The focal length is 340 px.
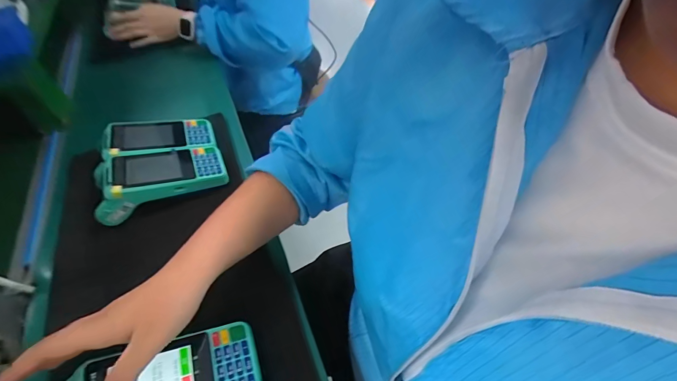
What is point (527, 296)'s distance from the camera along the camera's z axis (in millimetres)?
174

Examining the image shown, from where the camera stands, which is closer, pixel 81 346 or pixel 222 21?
pixel 81 346

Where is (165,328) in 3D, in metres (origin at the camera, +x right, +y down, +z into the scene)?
(-0.142, 0.114, 0.278)

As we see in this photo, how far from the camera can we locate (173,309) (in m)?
0.284

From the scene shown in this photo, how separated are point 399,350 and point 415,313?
0.034 metres

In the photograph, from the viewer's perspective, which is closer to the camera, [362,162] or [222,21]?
[362,162]

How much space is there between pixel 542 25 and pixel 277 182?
0.905ft

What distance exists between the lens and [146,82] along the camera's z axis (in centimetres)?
106.6

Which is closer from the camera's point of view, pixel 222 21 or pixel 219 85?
pixel 222 21

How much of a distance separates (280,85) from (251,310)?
2.701 ft

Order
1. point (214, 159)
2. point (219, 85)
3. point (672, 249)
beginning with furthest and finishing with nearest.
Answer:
1. point (219, 85)
2. point (214, 159)
3. point (672, 249)

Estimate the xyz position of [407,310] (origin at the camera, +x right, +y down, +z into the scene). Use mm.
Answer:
(48, 83, 233)

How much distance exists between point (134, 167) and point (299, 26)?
64.3 centimetres

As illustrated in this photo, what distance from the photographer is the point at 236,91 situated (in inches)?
46.43

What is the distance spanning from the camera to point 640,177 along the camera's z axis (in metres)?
0.133

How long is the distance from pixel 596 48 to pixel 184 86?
1.207 metres

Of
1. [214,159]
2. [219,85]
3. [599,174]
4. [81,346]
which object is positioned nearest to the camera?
[599,174]

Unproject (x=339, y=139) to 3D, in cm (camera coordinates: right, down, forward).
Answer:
(0.2, -5.3, 34.6)

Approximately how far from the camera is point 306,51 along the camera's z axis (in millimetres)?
1027

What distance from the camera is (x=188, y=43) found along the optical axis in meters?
0.887

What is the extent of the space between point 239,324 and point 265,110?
30.99 inches

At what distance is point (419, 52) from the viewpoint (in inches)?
8.43

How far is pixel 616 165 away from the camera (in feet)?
0.457
